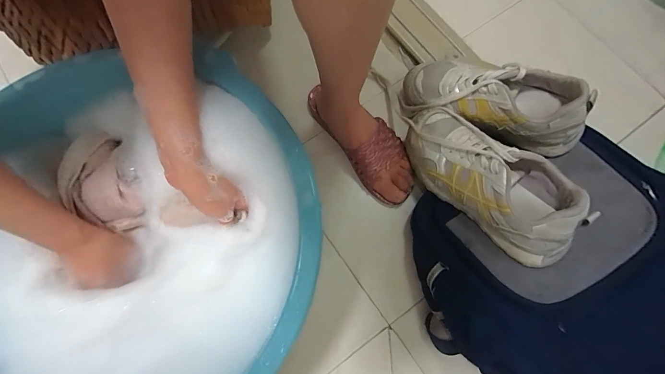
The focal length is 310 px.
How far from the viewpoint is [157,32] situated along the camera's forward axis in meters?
0.27

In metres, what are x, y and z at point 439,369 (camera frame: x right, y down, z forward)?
(0.146, 0.250, 0.431)

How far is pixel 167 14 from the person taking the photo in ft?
0.86

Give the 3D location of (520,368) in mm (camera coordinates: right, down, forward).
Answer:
(205, 198, 343)

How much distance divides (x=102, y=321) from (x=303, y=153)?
27.2cm

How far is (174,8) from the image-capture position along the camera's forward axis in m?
0.26

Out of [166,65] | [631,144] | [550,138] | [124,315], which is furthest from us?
[631,144]

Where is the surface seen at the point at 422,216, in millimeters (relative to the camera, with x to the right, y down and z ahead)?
(127, 42, 440)

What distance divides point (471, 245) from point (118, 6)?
17.79 inches

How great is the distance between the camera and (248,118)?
1.029 ft

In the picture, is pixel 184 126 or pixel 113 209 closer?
pixel 184 126

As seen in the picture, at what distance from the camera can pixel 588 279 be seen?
373 millimetres

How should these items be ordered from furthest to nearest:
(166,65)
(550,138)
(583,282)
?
(550,138)
(583,282)
(166,65)

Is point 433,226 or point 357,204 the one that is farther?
point 357,204

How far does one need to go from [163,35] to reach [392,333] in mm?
444

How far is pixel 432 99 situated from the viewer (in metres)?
0.47

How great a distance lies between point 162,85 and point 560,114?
0.45 metres

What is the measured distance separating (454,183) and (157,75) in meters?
0.35

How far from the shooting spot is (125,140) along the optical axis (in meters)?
0.38

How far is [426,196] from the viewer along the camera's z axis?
0.46 metres

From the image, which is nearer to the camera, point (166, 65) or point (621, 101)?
point (166, 65)

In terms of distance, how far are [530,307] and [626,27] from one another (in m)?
0.57

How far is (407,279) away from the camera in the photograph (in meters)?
0.46
